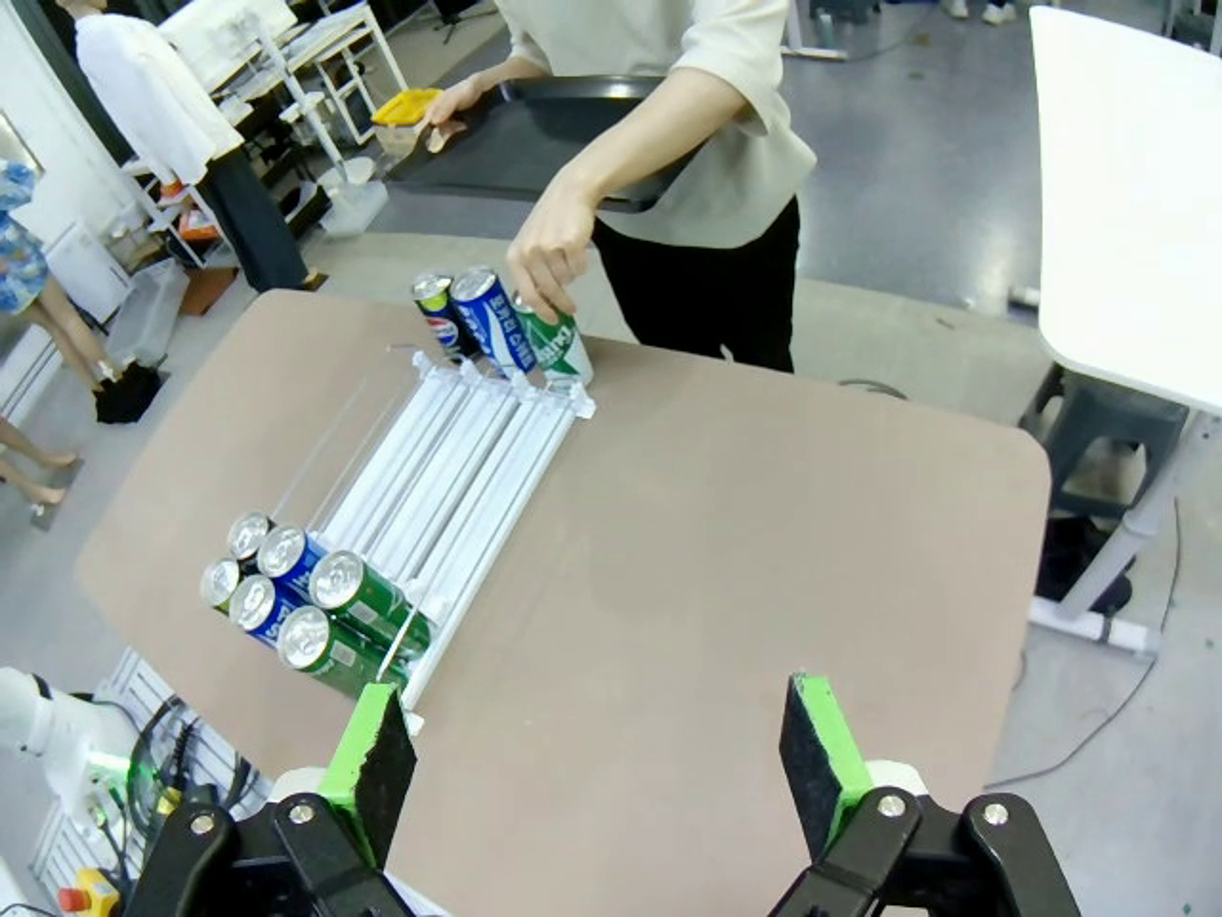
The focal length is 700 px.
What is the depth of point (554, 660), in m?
0.592
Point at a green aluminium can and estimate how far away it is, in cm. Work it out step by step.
Position in the image: (558, 344)
Endpoints: (533, 347), (575, 328)
Apparent size = sqrt((575 - 533)^2 + (347 - 328)^2) = 46 px
Physical size ≈ 4.7 cm
Depth = focal length * physical size / apparent size = 700 * 4.7 / 46 = 71.5 cm
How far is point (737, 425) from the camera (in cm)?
67.4
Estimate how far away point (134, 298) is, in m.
2.801
